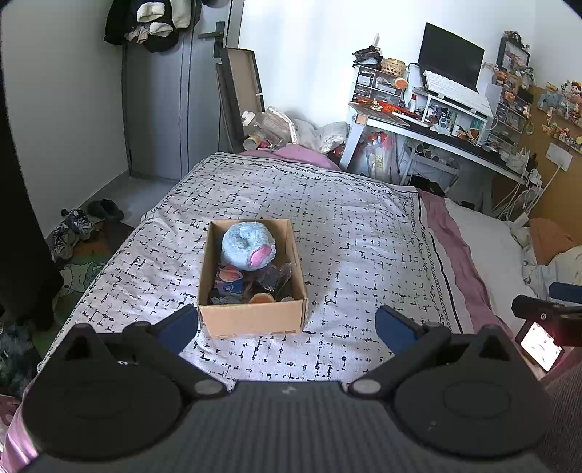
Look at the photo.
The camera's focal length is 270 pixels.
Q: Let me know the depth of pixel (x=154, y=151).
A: I'd estimate 159.7 centimeters.
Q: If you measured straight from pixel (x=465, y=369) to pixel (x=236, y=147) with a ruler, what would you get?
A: It's about 116.0 centimeters.
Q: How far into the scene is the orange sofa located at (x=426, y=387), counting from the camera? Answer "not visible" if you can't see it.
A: not visible
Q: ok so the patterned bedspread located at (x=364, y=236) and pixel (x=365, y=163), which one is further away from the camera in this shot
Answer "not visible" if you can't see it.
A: The farther one is pixel (x=365, y=163).
